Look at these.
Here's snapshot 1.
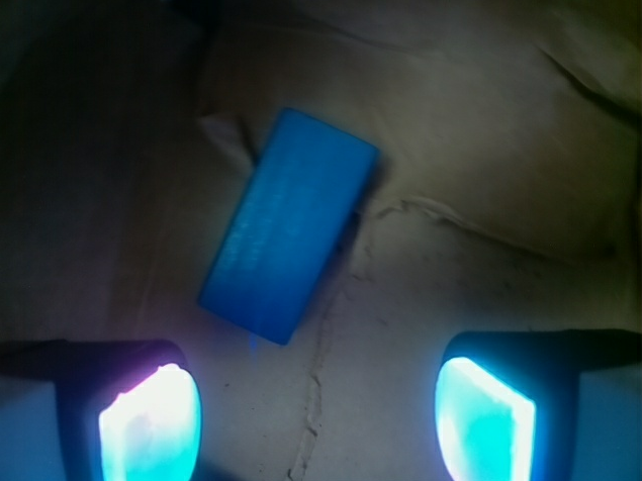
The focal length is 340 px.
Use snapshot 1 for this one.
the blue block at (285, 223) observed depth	3.8 in.
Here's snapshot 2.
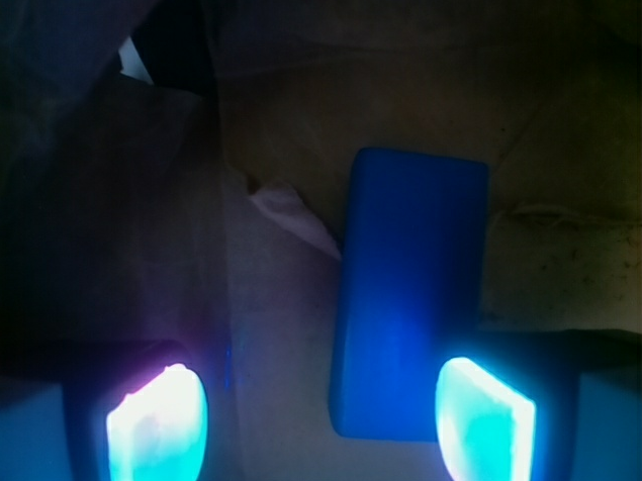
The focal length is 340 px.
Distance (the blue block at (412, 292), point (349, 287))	0.5 in.
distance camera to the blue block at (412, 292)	2.8 in.
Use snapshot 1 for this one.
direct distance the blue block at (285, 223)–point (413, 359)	2.5 in.
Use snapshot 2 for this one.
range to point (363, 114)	3.7 in.
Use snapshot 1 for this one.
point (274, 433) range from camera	4.4 in.
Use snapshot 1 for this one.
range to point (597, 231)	4.3 in.
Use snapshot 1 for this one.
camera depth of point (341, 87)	4.4 in.
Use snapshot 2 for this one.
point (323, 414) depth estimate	3.3 in.
